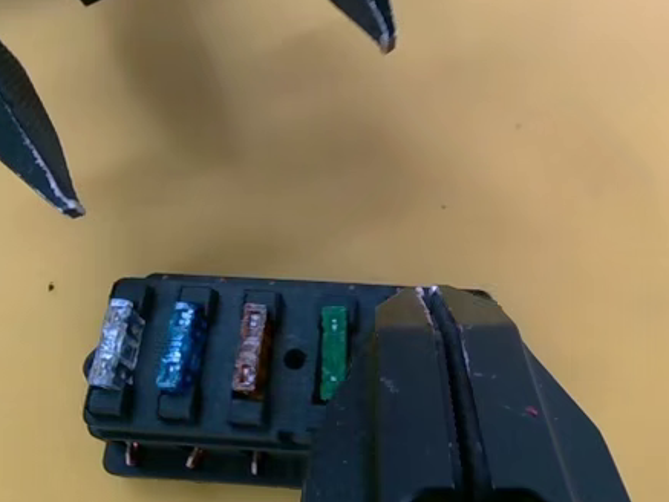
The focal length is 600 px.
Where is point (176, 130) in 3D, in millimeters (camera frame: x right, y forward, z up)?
(-49, 191, 37)

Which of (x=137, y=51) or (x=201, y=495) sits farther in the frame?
(x=137, y=51)

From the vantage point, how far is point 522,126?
186mm

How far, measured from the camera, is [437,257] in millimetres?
171

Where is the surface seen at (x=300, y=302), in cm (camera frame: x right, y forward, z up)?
(-0.8, 14.5, -1.2)

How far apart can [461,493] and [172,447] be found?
102mm

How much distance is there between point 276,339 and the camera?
14.1 centimetres

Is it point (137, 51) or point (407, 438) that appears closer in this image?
point (407, 438)

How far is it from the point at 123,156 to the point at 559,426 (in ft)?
0.52

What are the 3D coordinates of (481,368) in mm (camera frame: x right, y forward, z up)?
(17, 69, -14)

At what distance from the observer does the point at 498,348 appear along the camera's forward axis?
0.239ft

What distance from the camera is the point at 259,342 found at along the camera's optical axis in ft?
0.45

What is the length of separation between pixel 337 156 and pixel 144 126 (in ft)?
0.20

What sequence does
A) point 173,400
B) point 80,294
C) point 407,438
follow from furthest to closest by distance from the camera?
point 80,294
point 173,400
point 407,438

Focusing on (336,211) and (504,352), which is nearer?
(504,352)

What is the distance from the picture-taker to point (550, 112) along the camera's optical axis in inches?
7.36

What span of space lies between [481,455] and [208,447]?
8.9 cm

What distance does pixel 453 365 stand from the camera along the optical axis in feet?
0.23

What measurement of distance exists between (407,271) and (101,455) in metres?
0.09

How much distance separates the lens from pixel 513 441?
0.199 ft

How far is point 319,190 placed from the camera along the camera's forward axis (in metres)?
0.18

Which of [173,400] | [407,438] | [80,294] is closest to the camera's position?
[407,438]

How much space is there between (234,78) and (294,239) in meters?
0.06
